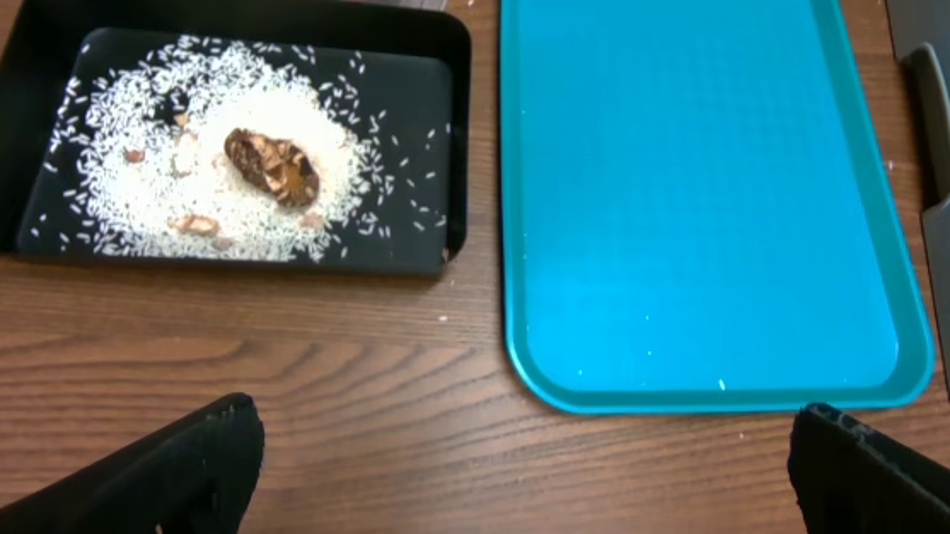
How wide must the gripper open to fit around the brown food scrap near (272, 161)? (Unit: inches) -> 1.3 in
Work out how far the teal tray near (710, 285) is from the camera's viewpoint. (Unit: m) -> 0.388 m
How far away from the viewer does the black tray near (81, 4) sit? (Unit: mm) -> 352 mm
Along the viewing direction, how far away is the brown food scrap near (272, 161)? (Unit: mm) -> 334 mm
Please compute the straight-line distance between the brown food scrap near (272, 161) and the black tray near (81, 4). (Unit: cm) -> 16.9 cm
